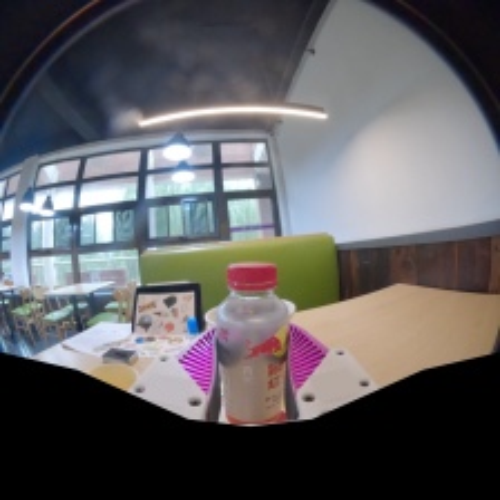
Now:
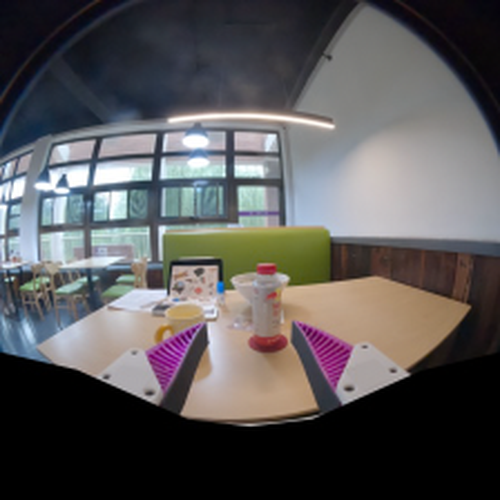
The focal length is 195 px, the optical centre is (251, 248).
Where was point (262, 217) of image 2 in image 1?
[256, 232]
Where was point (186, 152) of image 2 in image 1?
[171, 168]
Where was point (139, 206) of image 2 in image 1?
[125, 228]
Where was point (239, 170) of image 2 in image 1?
[229, 184]
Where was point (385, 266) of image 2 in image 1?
[408, 270]
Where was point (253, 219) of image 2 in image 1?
[247, 235]
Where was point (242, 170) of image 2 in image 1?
[231, 184]
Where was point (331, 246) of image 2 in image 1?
[337, 255]
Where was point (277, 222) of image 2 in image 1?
[273, 235]
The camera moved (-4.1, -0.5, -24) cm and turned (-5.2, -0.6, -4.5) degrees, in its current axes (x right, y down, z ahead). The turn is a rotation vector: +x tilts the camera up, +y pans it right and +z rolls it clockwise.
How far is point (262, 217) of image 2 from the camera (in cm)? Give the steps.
Match in image 1: (256, 232)
Lens distortion: small
Without the rotation = (256, 232) rotated by (5.2, 0.6, 4.5) degrees = (260, 215)
Disparity in x = 260 - 262 = -2 px, too small to triangulate
Depth by eye ~ 336.5 cm
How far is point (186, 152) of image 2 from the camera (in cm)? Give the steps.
Match in image 1: (171, 168)
Lens distortion: too large to triangulate
Depth by eye ~ 294.9 cm
